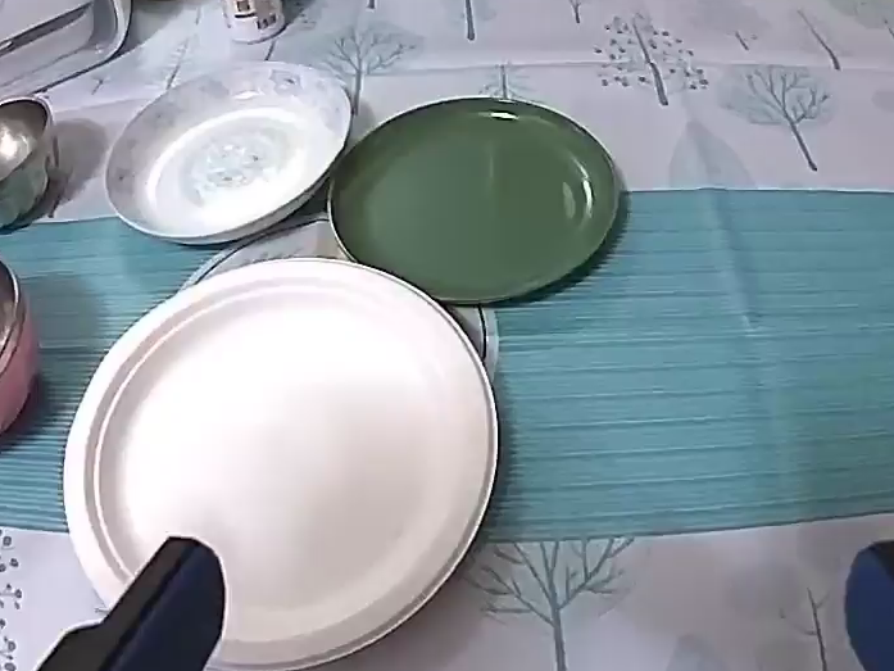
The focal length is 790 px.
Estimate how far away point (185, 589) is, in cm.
10.2
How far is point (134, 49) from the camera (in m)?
0.62
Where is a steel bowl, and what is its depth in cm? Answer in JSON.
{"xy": [13, 158], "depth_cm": 48.8}
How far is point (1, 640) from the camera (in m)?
0.31
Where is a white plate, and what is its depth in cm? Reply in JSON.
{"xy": [298, 420], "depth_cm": 39.6}
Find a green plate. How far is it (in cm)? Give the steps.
Position in the image: (476, 199)
Endpoints: (330, 200), (618, 200)
Size in the image = 618 − 330 = 288 px
Actual size ≈ 17.7 cm
Distance from the camera = focal length × actual size ÷ size in the image = 790 × 17.7 ÷ 288 = 48.6 cm
